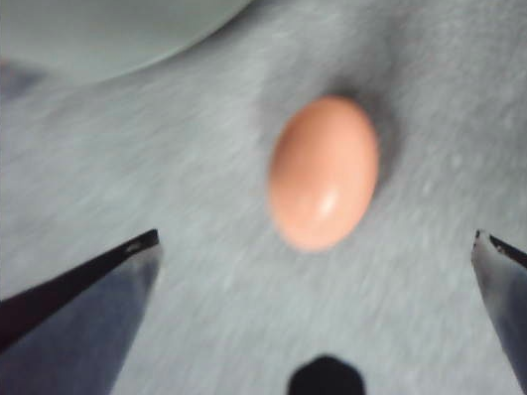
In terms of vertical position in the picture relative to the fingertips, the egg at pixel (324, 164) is further up.
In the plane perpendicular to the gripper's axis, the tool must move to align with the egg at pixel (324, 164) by 0.1 inches to the right and 0.4 inches up.
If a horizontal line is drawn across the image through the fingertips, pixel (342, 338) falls below it.
